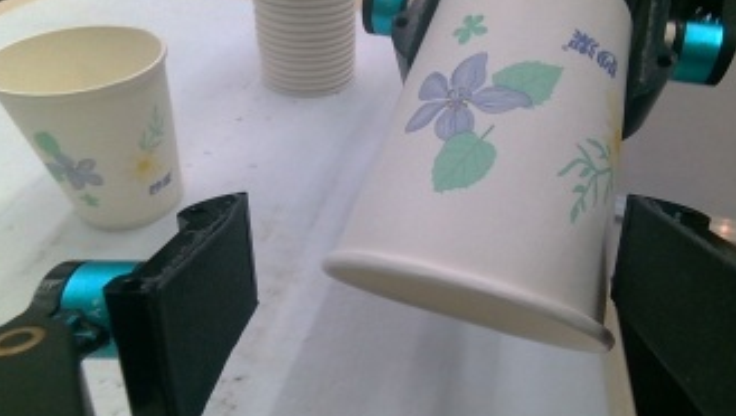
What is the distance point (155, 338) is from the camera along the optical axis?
70 mm

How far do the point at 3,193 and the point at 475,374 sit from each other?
0.27 metres

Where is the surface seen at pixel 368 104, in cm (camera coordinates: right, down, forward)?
(0.1, -7.6, 35.7)

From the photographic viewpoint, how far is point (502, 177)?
94 mm

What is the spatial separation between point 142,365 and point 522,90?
87mm

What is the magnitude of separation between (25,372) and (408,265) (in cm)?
5.8

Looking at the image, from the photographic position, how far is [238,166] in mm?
296

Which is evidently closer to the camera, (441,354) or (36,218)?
(441,354)

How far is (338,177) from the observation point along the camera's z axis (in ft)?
0.95

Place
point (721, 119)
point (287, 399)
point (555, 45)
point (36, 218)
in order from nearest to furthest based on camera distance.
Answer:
point (555, 45)
point (287, 399)
point (36, 218)
point (721, 119)

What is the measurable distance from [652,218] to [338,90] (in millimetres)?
302

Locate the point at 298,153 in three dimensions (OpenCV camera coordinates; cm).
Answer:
(-4.3, -3.4, 30.8)

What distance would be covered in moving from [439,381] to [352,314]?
4.8cm

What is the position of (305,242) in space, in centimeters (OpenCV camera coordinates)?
(-3.1, 1.8, 24.8)

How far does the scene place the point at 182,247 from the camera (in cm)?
8.3

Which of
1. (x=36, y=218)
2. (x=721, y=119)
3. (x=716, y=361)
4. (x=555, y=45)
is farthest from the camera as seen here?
(x=721, y=119)

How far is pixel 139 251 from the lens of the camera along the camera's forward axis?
0.795 feet

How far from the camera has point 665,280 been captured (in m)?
0.08

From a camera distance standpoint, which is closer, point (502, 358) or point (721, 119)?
point (502, 358)

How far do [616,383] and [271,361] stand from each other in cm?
14.0

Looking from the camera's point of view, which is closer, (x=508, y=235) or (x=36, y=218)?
(x=508, y=235)

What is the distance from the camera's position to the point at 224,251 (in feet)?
0.30

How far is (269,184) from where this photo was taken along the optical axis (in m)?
0.28
